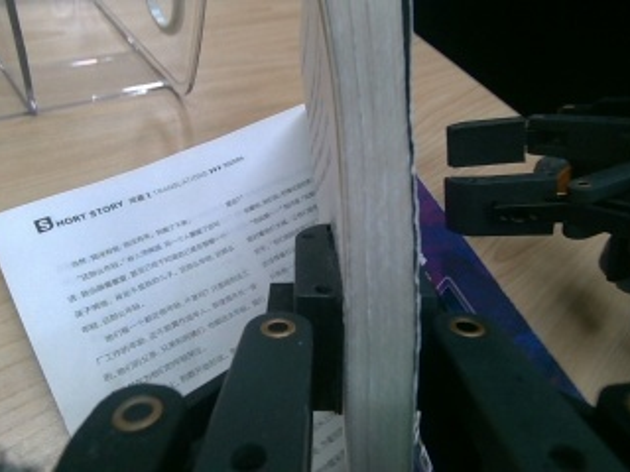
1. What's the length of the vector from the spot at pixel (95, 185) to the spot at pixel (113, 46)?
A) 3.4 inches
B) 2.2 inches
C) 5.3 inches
C
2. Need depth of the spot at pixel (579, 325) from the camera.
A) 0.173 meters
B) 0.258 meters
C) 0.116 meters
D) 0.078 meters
B
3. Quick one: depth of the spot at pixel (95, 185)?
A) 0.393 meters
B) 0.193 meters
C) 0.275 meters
B
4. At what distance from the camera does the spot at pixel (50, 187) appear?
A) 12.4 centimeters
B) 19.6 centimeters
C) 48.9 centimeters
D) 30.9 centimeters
B
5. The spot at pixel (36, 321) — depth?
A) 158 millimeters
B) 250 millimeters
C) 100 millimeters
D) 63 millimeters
A
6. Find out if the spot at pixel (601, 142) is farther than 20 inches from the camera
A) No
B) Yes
A
